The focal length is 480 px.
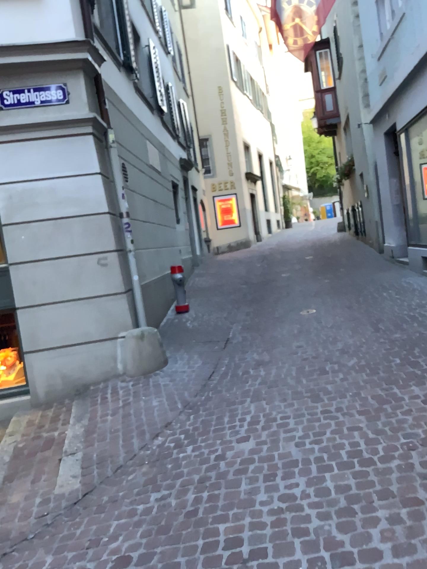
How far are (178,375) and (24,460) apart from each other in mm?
1602

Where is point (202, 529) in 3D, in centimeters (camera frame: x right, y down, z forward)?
(-5, 122, 234)

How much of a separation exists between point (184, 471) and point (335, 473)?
0.95m

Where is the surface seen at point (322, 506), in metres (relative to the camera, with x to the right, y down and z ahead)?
(0.53, 1.09, 2.29)

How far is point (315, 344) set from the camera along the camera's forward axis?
4.84 metres

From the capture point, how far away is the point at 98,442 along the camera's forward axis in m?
3.70

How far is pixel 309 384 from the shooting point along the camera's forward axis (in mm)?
3867

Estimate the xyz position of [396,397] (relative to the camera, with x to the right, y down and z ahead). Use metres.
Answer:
(1.25, 0.82, 3.28)

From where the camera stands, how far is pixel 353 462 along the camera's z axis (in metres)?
2.62

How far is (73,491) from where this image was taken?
312 centimetres

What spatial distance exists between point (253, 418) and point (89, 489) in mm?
1218

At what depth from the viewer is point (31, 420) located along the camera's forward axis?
4.58 metres

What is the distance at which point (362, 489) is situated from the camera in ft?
7.74

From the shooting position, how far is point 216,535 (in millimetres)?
2258

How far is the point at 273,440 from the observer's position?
3086mm
